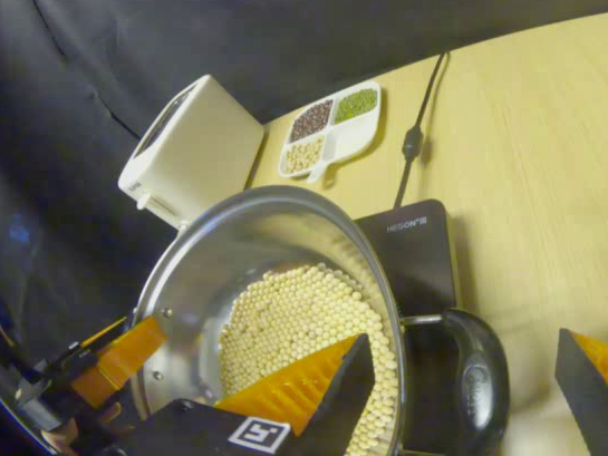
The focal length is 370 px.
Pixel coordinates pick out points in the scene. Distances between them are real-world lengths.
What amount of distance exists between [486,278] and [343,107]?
0.35 meters

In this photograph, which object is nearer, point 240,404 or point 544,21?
point 240,404

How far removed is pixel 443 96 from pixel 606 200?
267 millimetres

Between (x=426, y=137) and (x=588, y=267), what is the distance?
0.25 m

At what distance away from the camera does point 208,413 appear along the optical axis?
9.3 cm

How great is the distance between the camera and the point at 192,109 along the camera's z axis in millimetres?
480

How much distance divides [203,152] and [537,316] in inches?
18.32

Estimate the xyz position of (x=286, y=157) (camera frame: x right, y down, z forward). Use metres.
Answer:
(-0.029, -0.110, 0.507)

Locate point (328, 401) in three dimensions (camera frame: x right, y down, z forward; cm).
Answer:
(0.2, 6.4, 10.7)

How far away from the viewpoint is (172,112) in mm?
512

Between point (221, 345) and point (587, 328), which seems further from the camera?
point (221, 345)

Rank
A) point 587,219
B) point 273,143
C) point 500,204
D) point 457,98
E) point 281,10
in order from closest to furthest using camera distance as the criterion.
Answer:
point 587,219, point 500,204, point 457,98, point 281,10, point 273,143

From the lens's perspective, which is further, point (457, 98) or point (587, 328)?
point (457, 98)

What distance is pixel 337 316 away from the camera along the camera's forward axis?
0.847 ft

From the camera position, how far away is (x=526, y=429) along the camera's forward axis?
0.18 m

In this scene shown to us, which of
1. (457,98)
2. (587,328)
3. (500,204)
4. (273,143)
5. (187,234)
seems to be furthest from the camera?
(273,143)

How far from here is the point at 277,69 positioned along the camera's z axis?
53.3cm

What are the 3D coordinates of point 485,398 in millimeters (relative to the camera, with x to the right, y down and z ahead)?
(70, 89, 128)

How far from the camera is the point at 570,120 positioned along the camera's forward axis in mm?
265

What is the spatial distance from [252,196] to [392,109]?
0.906 ft

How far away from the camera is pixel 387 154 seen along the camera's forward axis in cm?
40.6

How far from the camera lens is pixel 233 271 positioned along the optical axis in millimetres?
337

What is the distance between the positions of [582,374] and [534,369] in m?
0.14
